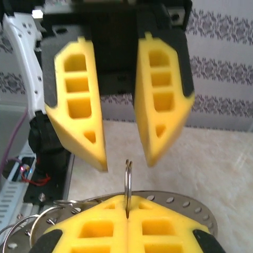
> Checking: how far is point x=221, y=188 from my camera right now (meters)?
0.508 meters
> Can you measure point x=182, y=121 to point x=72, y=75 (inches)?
2.3 inches
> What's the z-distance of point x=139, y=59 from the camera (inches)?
4.4 inches
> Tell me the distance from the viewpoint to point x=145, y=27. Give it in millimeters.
114 millimeters
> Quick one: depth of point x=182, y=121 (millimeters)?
105 millimeters
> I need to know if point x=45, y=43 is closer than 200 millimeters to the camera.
yep
